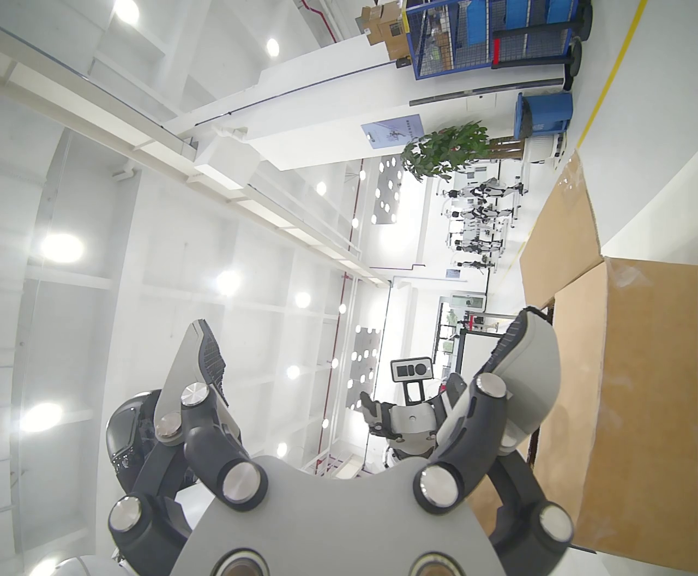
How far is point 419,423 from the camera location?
1.073 feet

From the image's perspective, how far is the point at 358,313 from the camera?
28.098ft

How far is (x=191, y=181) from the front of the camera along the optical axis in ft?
16.576

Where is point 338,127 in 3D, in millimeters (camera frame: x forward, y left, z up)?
(3877, 14, 2548)

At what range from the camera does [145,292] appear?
14.898ft

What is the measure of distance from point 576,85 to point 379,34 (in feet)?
7.323

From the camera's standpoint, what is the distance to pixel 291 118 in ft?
13.621

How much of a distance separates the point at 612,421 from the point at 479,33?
4.020 meters

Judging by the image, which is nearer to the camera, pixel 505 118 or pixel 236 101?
pixel 505 118

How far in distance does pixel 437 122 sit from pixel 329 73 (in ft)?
6.264

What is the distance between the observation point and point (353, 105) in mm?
3629

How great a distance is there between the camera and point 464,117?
3211 mm

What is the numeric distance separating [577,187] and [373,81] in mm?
4374

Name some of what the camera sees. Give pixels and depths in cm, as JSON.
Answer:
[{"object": "box", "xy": [600, 353], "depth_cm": 21.0}]

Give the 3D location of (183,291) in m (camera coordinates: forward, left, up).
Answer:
(5.100, 2.992, 0.088)

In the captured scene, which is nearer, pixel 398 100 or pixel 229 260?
pixel 398 100

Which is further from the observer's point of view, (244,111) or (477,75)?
(244,111)

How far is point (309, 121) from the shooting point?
156.29 inches
